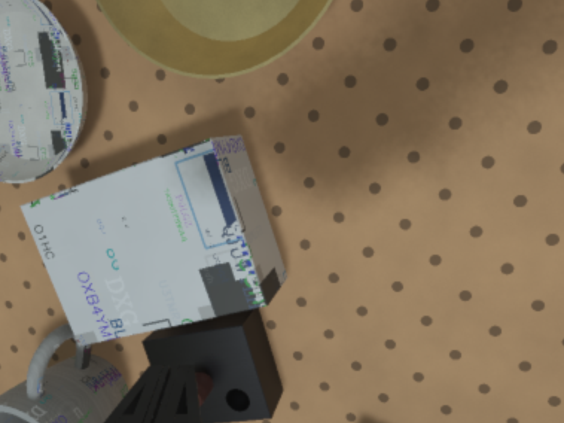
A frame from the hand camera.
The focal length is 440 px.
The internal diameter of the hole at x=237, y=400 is 1.7 cm.
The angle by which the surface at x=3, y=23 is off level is 1 degree.
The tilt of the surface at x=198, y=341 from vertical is 89 degrees.
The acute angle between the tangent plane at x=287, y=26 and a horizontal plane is 52 degrees.
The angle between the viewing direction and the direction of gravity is 18 degrees.
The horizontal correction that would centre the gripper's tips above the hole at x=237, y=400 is 9.6 cm.
